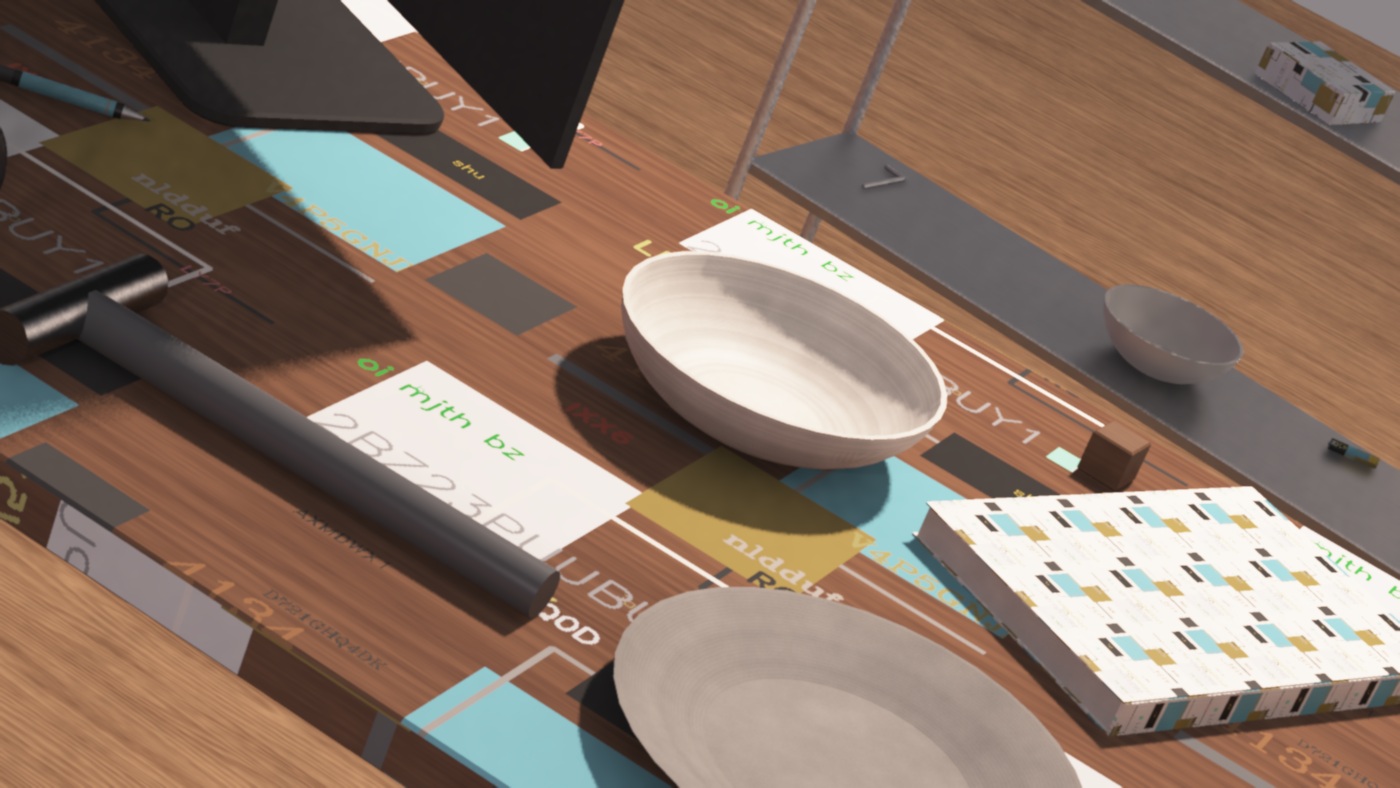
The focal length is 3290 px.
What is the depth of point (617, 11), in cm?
165.5
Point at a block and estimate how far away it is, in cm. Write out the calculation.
Position in the image: (1114, 455)
Opposite edges: (1098, 481), (1129, 430)
Size in pixels = √((1129 - 1098)² + (481 - 430)²) = 60 px
Actual size ≈ 3.3 cm
Distance = focal length · actual size / size in pixels = 3290 · 3.3 / 60 = 180.9 cm
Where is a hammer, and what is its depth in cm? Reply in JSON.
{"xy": [265, 423], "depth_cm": 151.9}
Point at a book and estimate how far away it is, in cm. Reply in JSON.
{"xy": [1172, 605], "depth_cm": 167.5}
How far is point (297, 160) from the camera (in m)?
1.816
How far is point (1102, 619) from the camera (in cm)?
163.6
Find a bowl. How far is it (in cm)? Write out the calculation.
Position in the image: (778, 361)
Opposite edges: (622, 296), (928, 432)
Size in pixels = √((928 - 622)² + (432 - 296)²) = 335 px
Actual size ≈ 17.8 cm
Distance = focal length · actual size / size in pixels = 3290 · 17.8 / 335 = 174.8 cm
